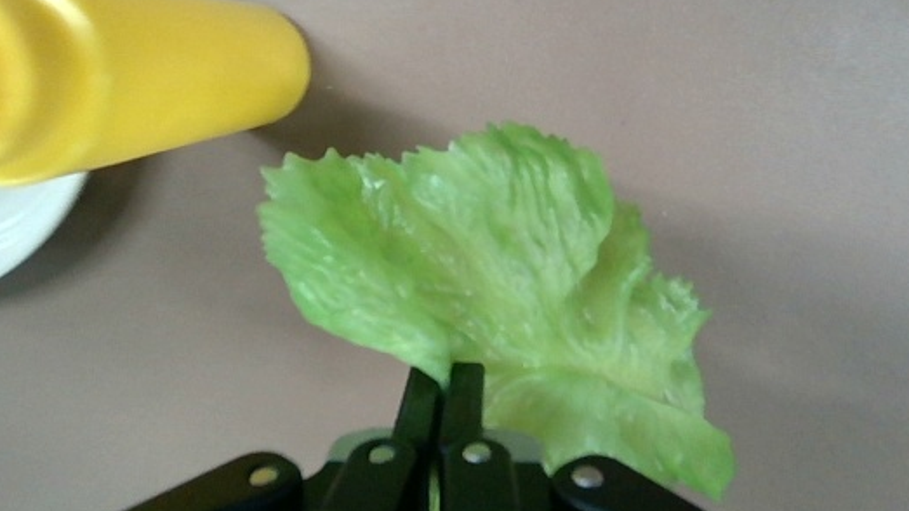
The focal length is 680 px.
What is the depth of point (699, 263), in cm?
26.2
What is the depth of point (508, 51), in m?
0.26
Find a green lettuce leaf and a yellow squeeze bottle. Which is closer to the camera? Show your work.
Green lettuce leaf: at (492, 252), depth ≈ 15.4 cm
Yellow squeeze bottle: at (70, 70), depth ≈ 13.1 cm
Depths: 13.1 < 15.4
Closer to the camera: yellow squeeze bottle
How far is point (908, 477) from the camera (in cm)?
26.9
